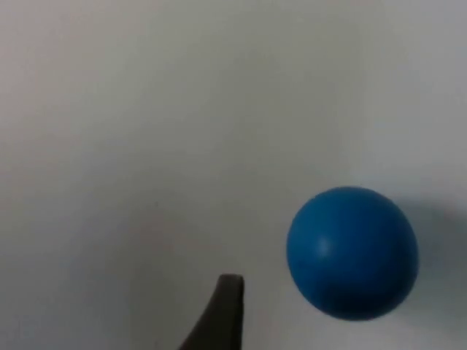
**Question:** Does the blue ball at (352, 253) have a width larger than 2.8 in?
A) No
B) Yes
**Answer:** A

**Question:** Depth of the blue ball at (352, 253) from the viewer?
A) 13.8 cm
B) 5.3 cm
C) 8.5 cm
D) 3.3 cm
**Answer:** A

